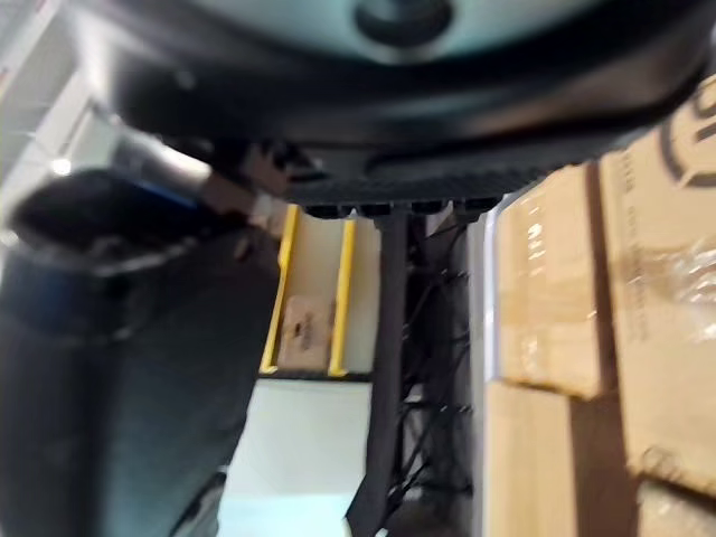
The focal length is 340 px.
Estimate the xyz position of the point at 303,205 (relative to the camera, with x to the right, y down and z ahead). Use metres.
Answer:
(-0.015, -0.018, 0.084)

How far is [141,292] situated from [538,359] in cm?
33.7

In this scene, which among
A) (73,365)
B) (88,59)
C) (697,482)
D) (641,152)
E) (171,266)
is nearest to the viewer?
(88,59)

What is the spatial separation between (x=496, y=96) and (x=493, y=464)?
42.3 centimetres

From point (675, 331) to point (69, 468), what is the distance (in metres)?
0.310

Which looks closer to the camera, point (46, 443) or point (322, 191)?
point (322, 191)

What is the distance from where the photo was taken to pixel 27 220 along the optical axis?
0.074 m

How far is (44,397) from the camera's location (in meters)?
0.085

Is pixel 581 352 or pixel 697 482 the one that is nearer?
pixel 697 482

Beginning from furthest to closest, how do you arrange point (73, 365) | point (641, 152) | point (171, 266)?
point (641, 152) > point (171, 266) > point (73, 365)

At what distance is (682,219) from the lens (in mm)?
218

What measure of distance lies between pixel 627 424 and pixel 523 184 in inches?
10.28

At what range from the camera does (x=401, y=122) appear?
0.051m

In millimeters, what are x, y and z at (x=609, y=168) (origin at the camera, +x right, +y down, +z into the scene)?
(191, -86, 268)

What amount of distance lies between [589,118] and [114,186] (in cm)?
8.6

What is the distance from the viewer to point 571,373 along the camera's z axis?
28.9 cm

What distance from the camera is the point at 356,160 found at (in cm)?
5.9

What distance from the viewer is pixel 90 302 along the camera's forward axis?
82 millimetres

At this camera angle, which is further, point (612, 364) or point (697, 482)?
point (612, 364)

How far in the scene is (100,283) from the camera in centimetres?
8.1

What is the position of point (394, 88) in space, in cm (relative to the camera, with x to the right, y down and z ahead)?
(0.4, -2.6, 4.7)

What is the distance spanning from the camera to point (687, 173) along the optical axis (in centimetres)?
21.6

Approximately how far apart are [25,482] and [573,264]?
350 mm
